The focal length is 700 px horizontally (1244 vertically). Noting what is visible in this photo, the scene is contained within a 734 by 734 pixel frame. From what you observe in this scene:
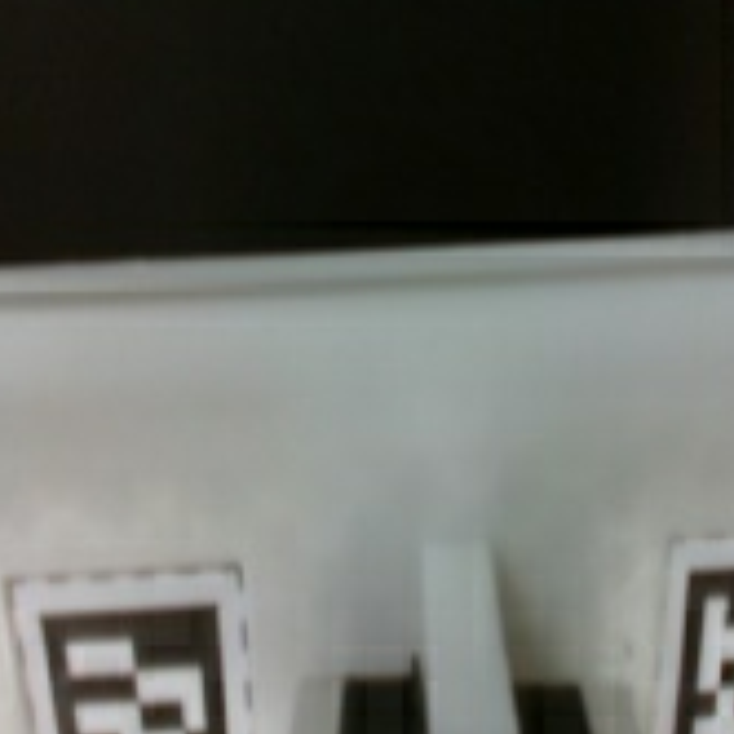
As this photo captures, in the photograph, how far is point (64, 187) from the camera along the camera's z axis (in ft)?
0.443

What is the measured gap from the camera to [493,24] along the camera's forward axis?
0.423 feet

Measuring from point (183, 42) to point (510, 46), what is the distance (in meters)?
0.060

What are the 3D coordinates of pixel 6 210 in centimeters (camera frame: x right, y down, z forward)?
(-6.7, -1.7, 13.6)

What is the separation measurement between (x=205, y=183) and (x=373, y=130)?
3.2cm

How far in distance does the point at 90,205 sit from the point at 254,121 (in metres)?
0.032

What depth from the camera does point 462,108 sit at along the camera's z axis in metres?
0.132

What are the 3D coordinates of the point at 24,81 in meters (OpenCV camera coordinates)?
(-0.062, -0.029, 0.131)

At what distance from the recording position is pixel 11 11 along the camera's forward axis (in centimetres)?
12.9

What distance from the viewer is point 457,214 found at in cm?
13.6

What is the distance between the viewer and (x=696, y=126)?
0.132 meters

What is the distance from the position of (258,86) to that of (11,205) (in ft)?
0.158

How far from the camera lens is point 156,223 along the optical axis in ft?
0.447

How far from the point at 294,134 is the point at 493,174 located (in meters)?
0.038

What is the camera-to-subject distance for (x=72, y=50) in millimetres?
130

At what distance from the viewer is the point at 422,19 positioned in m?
0.129

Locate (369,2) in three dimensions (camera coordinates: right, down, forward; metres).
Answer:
(0.000, -0.038, 0.128)
